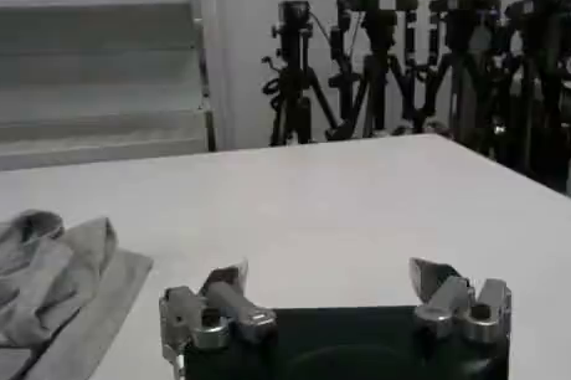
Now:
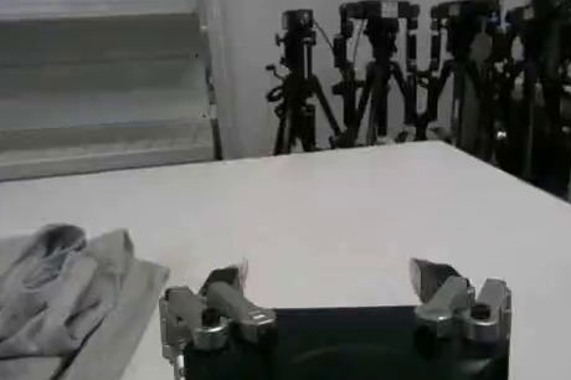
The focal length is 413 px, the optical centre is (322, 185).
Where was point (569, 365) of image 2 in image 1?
[565, 361]
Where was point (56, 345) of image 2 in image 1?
[26, 336]
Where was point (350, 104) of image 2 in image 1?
[347, 98]
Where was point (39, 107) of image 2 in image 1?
[31, 98]
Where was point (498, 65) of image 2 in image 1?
[497, 59]
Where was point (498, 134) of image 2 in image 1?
[496, 129]
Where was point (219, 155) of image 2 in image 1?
[212, 148]
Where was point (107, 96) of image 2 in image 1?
[101, 87]
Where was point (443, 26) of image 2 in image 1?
[442, 20]
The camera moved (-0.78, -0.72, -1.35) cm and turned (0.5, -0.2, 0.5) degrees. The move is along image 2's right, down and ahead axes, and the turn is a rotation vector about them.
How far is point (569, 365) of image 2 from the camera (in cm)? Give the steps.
In image 1: (565, 361)
Lens distortion: small
Corrected for the turn = (565, 361) rotated by (-0.5, 0.2, -0.5) degrees = (569, 363)
Disparity in y = 363 - 365 = -2 px, too small to triangulate
Depth ≈ 26.8 cm
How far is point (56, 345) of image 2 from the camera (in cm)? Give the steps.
In image 1: (26, 336)
Lens distortion: small
Corrected for the turn = (26, 336) rotated by (-0.5, 0.2, -0.5) degrees = (29, 342)
Disparity in x = 29 - 56 = -27 px
Pixels from centre = 29 - 322 = -293 px
Depth = (focal length · move right - pixels from centre · move ahead) / disparity = (413 · (-0.78) - (-293) · (-1.35)) / (-27) = (-322.14 - 395.55) / (-27) = -717.69 / (-27) = 26.6 cm
